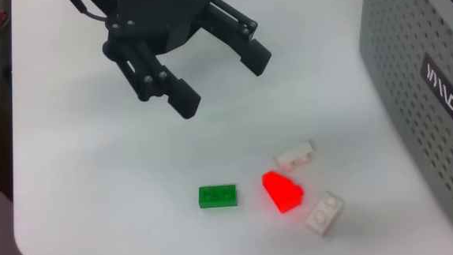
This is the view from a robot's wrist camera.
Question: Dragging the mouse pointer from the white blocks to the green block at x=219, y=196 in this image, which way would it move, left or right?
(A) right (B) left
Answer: (B)

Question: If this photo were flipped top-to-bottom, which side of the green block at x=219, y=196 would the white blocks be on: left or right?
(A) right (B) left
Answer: (A)

